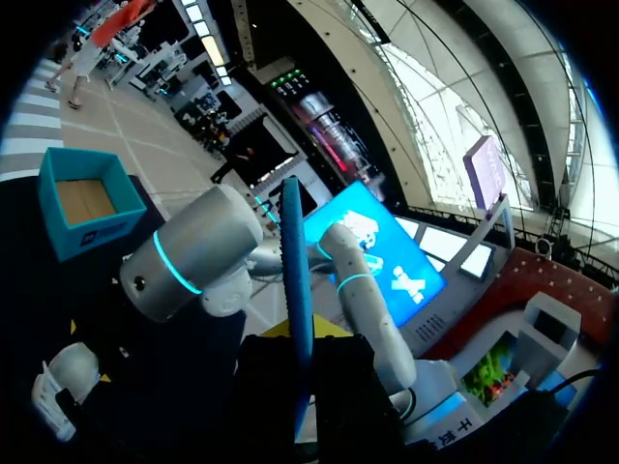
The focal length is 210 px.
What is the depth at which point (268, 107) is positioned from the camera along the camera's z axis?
21.196ft

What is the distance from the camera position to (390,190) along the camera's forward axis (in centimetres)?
696.1

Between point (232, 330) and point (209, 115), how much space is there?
7341mm

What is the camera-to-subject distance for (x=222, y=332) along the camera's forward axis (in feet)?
2.418

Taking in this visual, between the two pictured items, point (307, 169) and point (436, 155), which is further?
point (307, 169)

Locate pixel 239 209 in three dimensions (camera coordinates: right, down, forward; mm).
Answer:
(-75, -30, 216)

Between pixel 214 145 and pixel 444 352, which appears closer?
pixel 444 352

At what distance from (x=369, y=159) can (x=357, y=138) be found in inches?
34.84

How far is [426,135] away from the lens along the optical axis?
473.3 centimetres

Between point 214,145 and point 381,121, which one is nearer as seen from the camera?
point 381,121

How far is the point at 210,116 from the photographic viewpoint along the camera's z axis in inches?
222.03

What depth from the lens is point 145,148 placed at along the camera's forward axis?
234.7 cm

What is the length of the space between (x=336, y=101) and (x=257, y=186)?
14.308 ft

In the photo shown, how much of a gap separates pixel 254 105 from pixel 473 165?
24.069 ft

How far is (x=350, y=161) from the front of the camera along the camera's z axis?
6.972 m

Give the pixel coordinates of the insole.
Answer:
[295,290]

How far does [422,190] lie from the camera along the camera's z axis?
18.611ft

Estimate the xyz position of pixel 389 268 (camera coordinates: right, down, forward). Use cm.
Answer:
(56.6, 21.9, 133.6)
